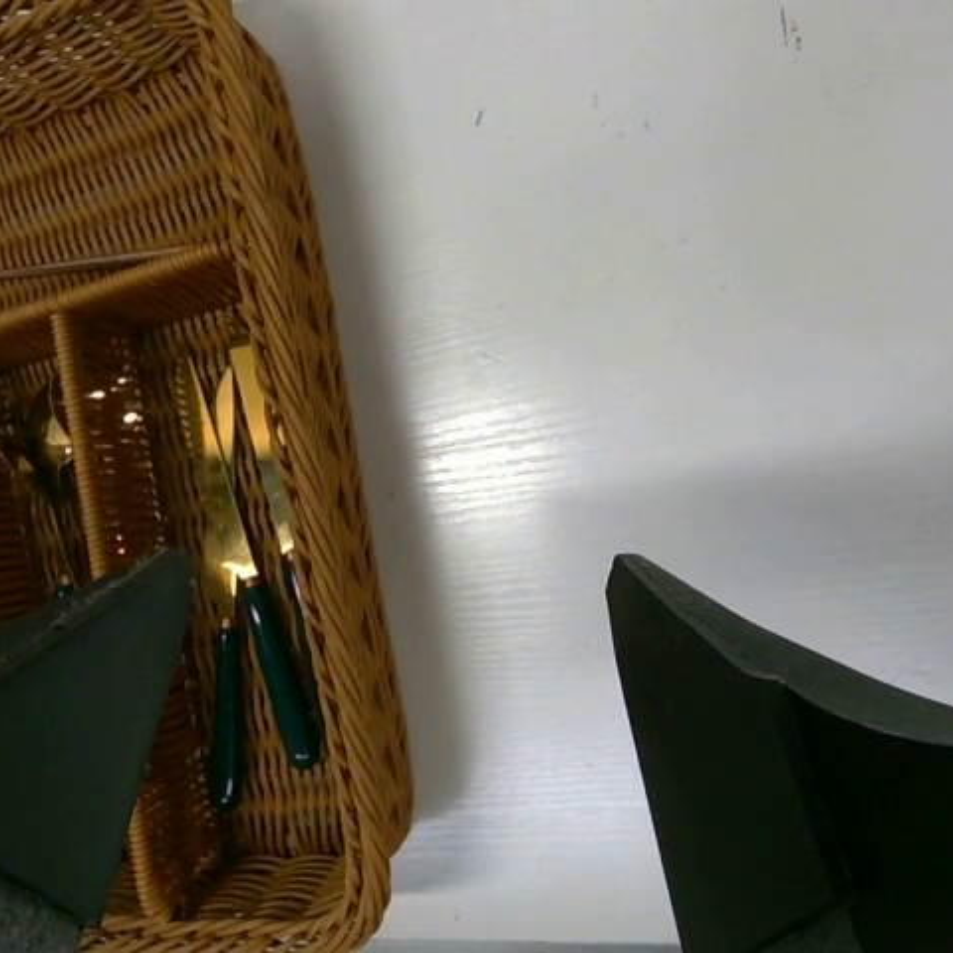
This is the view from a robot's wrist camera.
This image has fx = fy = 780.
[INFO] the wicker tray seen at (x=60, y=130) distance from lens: 373 millimetres
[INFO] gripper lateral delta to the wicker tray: 172 millimetres to the left
